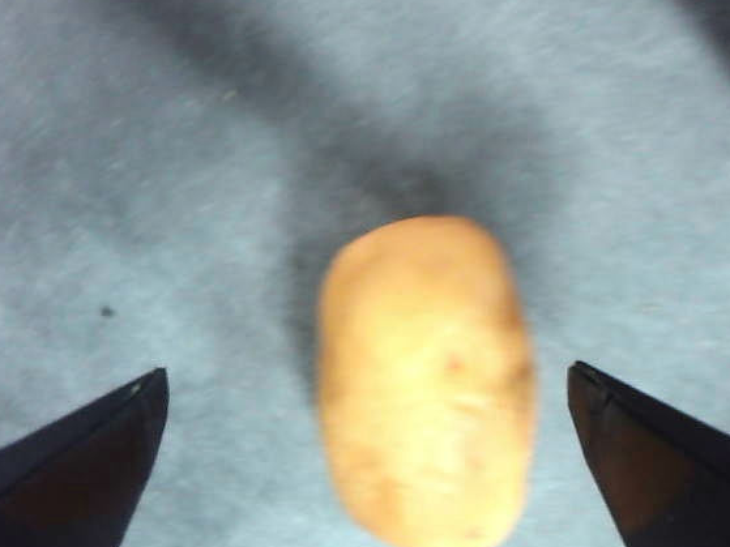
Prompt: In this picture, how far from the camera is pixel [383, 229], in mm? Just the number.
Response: 154

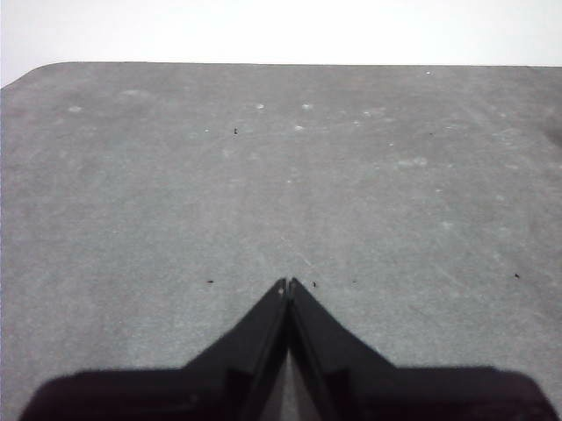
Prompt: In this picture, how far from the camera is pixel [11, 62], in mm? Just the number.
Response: 679

